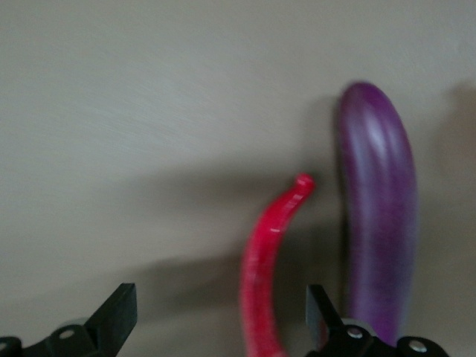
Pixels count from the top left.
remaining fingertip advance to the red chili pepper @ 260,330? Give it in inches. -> approx. 0.5 inches
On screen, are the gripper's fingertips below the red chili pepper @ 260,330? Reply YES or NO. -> NO
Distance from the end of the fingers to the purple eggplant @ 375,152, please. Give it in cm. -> approx. 11.5 centimetres
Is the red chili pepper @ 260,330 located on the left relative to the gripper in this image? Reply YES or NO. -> NO
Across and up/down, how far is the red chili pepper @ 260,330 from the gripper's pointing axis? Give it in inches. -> right by 0.9 inches; down by 1.3 inches
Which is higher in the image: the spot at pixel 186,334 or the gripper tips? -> the gripper tips
